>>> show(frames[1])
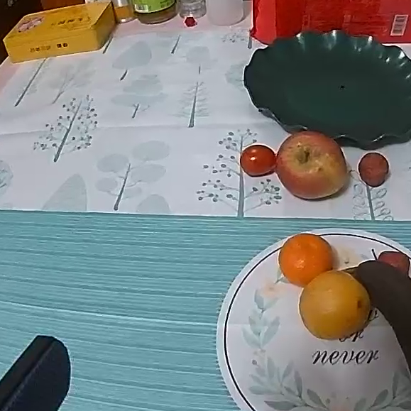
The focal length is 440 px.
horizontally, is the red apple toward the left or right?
Right.
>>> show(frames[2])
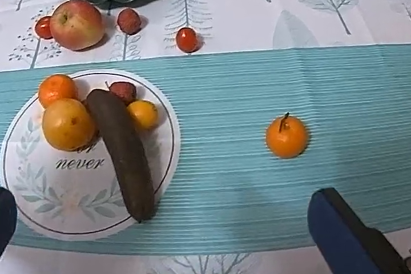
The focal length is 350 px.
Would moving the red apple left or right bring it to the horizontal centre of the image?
Right.
